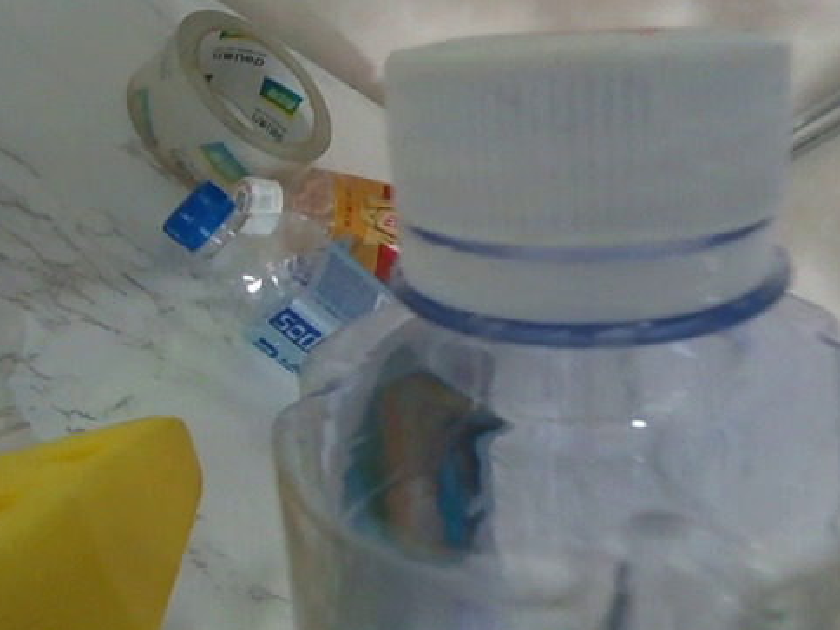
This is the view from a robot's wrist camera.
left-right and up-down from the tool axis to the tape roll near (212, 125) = left: 16 cm; down: 4 cm
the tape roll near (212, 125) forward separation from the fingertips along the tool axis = 26 cm
